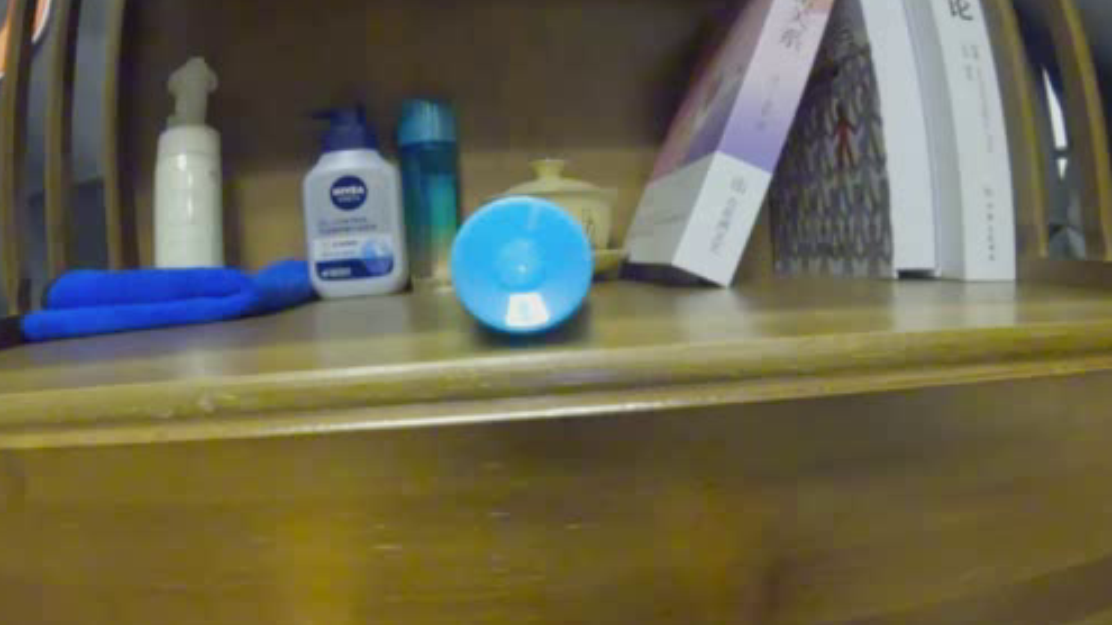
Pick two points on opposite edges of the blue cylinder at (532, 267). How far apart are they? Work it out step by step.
Physical span ≈ 3.1 cm
Edge pixels: (450, 267), (594, 267)
Span in pixels = 594 - 450 = 144 px
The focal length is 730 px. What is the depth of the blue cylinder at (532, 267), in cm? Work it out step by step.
Distance = focal length * physical span / span in pixels = 730 * 3.1 / 144 = 15.7 cm
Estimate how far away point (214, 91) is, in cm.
43.5
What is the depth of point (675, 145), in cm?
40.8
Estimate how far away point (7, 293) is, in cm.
30.7
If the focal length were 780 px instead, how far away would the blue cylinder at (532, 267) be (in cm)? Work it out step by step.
Distance = focal length * physical span / span in pixels = 780 * 3.1 / 144 = 16.8 cm
